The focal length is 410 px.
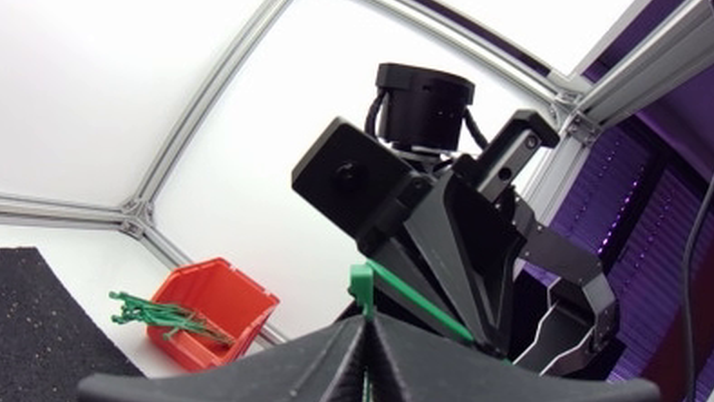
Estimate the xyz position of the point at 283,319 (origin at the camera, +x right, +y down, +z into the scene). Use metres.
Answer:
(-0.157, 0.252, 0.839)

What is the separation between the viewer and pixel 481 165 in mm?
188

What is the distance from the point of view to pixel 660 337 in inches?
82.95

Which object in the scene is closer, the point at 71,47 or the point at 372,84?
the point at 71,47

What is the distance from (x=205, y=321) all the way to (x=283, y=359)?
72.6cm

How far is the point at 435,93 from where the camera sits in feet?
0.821

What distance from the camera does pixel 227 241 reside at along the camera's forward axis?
87.2 cm

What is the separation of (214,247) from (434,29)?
67.7cm

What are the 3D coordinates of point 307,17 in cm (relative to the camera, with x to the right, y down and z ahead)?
(-11.8, -43.1, 89.2)

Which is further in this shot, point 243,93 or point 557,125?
point 243,93

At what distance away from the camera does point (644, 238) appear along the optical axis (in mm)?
2218

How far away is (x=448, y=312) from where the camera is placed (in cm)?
12.9

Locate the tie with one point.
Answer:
[368,393]

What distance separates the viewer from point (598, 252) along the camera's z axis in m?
2.348

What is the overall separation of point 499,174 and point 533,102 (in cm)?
72.1

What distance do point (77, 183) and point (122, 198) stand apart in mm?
161

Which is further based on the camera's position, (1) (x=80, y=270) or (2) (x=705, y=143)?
(2) (x=705, y=143)

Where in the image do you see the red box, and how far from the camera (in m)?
[212, 306], 0.718 m

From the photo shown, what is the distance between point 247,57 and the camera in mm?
899
